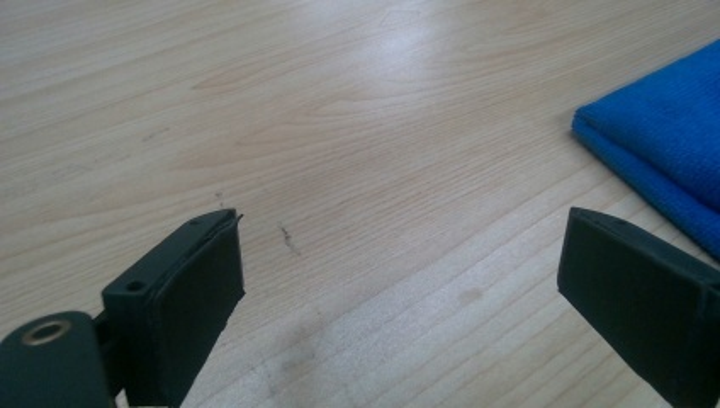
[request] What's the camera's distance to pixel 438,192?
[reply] approx. 17.0 cm
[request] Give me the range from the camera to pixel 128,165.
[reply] approx. 18.3 cm
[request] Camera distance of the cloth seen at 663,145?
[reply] approx. 15.6 cm
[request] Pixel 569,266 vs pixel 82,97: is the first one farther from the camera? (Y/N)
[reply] N
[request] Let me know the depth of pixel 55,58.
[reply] approx. 23.1 cm
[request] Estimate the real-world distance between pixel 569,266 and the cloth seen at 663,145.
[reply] approx. 10.8 cm
